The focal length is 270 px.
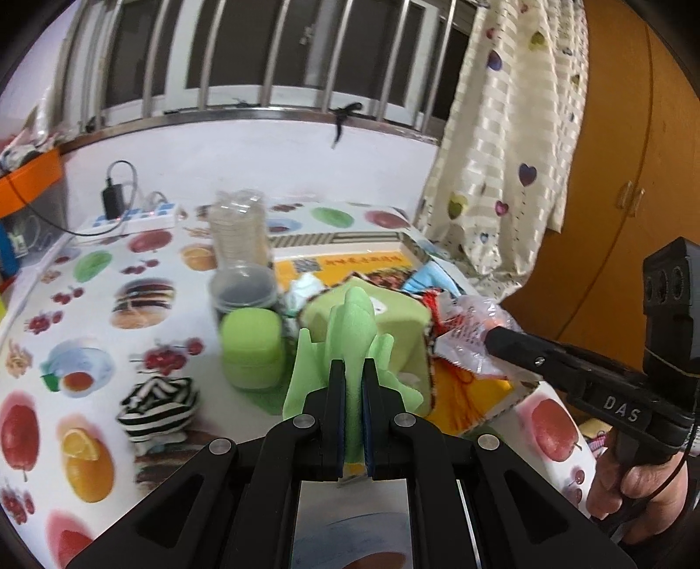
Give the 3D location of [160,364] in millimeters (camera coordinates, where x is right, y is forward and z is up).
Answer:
(-185, 212, -65)

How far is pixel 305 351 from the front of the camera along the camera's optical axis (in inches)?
4.48

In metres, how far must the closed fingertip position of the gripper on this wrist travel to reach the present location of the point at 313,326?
0.10

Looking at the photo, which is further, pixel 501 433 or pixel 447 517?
pixel 501 433

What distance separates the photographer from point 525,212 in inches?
23.75

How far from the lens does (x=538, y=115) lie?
1.480 feet

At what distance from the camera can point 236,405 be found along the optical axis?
0.20m

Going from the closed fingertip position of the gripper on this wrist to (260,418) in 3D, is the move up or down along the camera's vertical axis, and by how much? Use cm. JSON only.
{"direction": "down", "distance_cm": 6.6}

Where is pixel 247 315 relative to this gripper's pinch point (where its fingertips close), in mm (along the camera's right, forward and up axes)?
(-82, 76, 21)

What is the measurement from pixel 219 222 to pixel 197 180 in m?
0.38

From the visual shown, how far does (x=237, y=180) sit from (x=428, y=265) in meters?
0.46

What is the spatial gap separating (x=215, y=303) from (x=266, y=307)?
0.158ft

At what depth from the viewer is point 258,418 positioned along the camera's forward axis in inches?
7.88

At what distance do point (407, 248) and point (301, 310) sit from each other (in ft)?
0.86

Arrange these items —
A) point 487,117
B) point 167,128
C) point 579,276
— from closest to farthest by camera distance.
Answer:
point 167,128
point 487,117
point 579,276

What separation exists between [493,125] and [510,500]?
75.1 cm

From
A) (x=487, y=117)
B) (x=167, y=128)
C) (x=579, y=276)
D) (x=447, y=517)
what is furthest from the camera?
(x=579, y=276)

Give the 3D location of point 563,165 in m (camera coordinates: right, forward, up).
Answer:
(0.713, 0.602, 0.439)

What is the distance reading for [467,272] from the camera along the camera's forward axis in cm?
80.0

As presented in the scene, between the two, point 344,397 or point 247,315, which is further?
point 247,315

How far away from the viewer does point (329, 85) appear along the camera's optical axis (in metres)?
0.47

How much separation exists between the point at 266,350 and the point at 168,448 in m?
0.12

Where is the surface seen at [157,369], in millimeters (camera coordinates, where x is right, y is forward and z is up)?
(-186, 206, -69)

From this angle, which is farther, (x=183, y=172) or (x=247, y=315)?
(x=183, y=172)

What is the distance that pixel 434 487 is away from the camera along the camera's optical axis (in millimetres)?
50

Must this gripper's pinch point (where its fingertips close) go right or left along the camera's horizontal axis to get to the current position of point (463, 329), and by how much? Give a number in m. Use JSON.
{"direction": "right", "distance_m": 0.066}

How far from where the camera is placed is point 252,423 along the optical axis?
19.4cm
